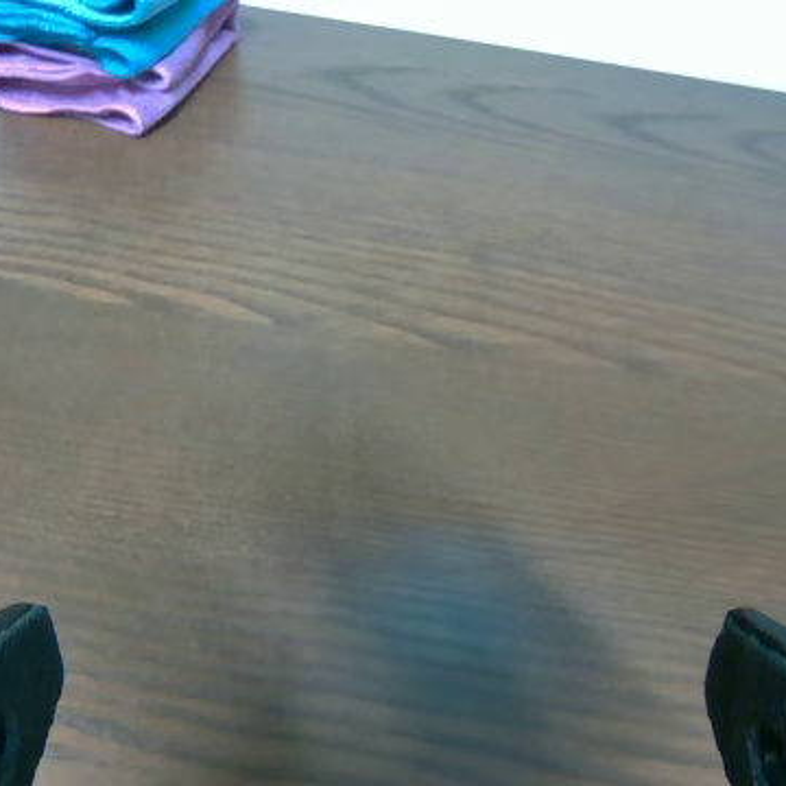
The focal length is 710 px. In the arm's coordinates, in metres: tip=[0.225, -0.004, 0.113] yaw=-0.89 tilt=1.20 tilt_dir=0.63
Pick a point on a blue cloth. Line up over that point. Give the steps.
Blue cloth: at (127, 51)
Spot straight below the gripper: below the picture
Offset right in the picture: about -0.123 m
Offset up in the picture: about 0.348 m
Picture right, in the arm's axes = (cos(yaw), sin(yaw)) = (cos(-0.89), sin(-0.89)) = (0.629, -0.777)
Picture up, in the arm's axes = (-sin(yaw), cos(yaw)) = (0.777, 0.629)
Move = offset right * picture right + offset up * picture up = -0.123 * (0.629, -0.777) + 0.348 * (0.777, 0.629) = (0.193, 0.314) m
Goal = tip + move = (0.225, -0.004) + (0.193, 0.314) = (0.418, 0.310) m
Length of the move = sqrt(0.193^2 + 0.314^2) = 0.369 m
Lined up already (within 0.02 m)? 0.369 >= 0.02, so no
